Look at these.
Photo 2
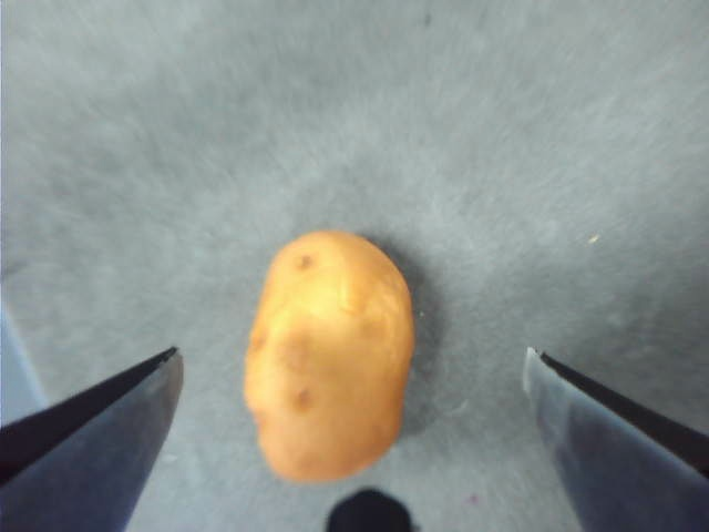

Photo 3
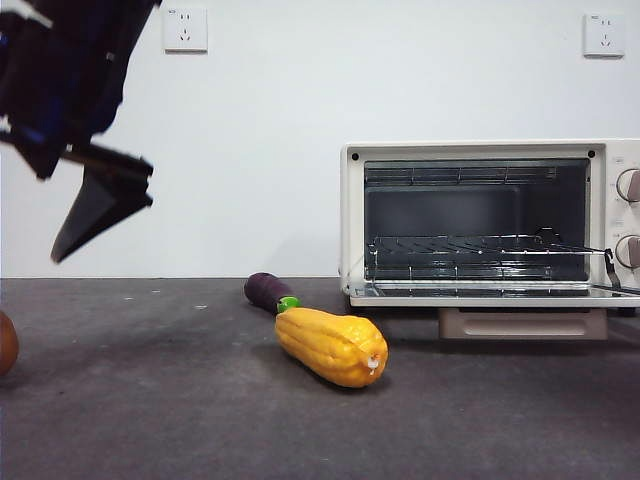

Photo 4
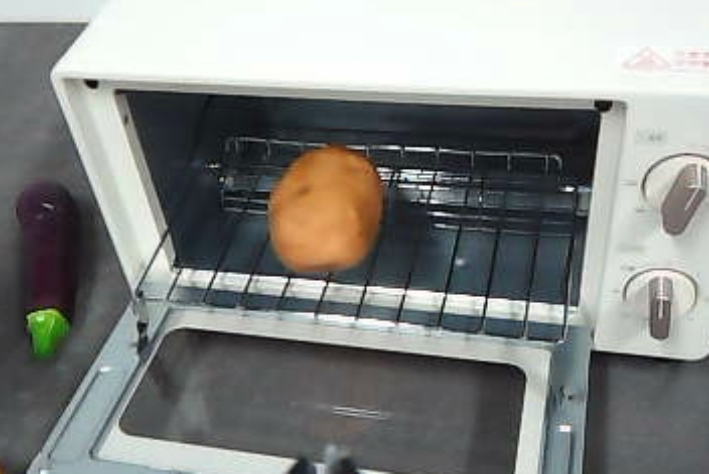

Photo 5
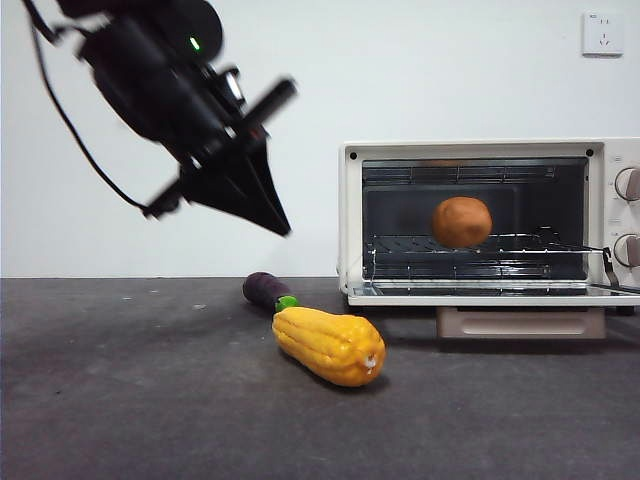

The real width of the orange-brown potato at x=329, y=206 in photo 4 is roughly seven centimetres.
